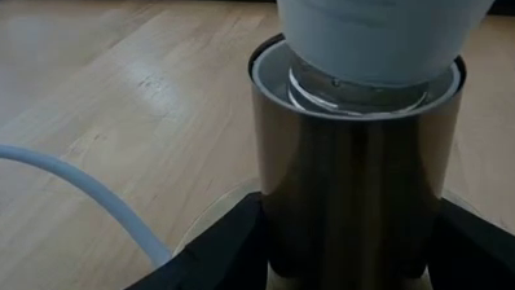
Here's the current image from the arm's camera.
- I need to know whether the socket at column 355, row 197 is less than 0.6 inches from the hand's fingertips.
- no
